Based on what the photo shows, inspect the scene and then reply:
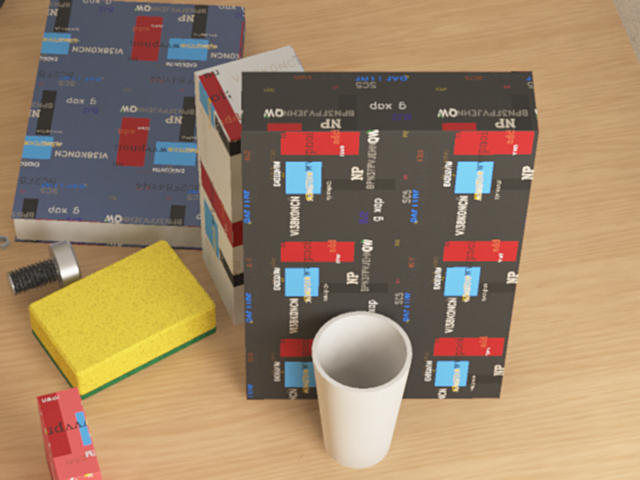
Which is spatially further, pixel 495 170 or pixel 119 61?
pixel 119 61

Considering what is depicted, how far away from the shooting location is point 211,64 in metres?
1.641

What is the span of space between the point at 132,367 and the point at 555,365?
0.304 meters

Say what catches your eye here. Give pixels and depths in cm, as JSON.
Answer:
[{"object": "sponge", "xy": [122, 319], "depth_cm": 147.8}, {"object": "book", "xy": [119, 122], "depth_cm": 160.1}]

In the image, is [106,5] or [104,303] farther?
[106,5]

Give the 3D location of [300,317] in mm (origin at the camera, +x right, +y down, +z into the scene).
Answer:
(-13, 52, 1399)

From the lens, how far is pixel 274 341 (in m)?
1.420

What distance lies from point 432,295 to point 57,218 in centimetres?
31.7

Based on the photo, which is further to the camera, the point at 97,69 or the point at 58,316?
the point at 97,69

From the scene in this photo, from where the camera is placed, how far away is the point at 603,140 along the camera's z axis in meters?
1.635

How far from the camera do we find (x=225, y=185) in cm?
140.7

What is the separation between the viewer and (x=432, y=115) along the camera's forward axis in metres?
1.263

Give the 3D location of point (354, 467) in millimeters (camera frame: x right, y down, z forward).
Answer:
(24, 158, 1440)

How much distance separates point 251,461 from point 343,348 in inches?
4.22

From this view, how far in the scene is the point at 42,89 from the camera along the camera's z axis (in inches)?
63.82

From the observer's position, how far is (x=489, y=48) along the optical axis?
1.696 meters

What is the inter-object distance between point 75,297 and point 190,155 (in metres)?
0.159

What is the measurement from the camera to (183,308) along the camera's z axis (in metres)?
1.485
